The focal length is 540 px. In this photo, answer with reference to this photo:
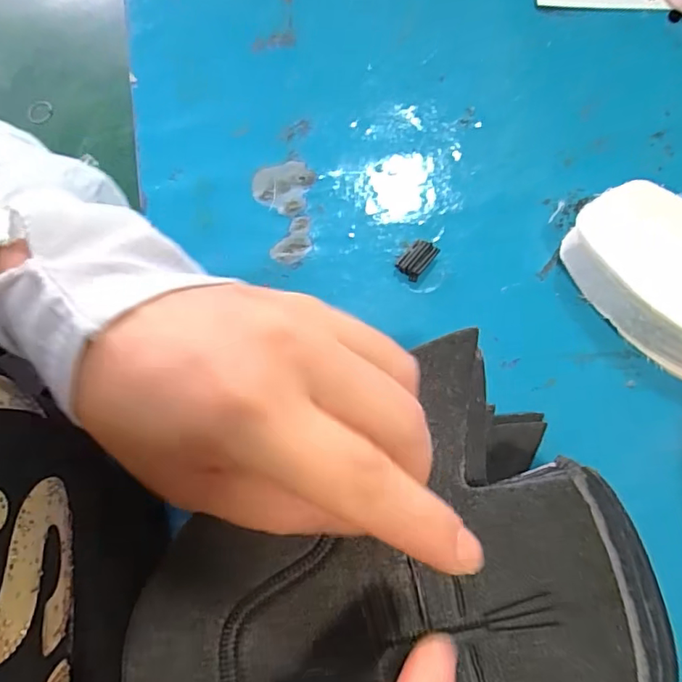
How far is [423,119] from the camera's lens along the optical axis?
1.029ft

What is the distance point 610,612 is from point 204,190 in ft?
0.947

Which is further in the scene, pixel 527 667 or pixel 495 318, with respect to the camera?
pixel 495 318

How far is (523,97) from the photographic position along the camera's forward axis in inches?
12.59

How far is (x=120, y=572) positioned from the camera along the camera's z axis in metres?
0.297

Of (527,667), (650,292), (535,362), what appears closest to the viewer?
(527,667)

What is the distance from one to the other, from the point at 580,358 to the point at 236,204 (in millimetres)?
212

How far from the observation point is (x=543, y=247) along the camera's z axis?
0.982 feet

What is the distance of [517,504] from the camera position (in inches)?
7.96

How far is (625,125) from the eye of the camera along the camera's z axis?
315mm

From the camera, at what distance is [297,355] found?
0.153 metres

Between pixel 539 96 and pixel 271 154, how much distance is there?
164mm

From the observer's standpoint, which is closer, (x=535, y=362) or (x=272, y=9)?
(x=535, y=362)

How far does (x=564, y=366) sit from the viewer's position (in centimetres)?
28.4

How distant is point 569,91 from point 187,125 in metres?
0.231

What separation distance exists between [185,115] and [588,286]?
25.7cm

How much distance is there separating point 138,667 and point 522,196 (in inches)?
11.51

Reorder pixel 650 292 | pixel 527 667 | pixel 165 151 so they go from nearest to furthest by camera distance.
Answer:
1. pixel 527 667
2. pixel 650 292
3. pixel 165 151

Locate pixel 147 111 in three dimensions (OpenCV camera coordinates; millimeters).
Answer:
(-120, -142, 331)

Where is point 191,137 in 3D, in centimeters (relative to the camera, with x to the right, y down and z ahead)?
(-9.2, -12.5, 32.8)

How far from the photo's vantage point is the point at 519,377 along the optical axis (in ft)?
0.927

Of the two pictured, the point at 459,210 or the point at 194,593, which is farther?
the point at 459,210

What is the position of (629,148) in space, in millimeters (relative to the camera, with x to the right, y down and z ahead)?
(168, -112, 312)
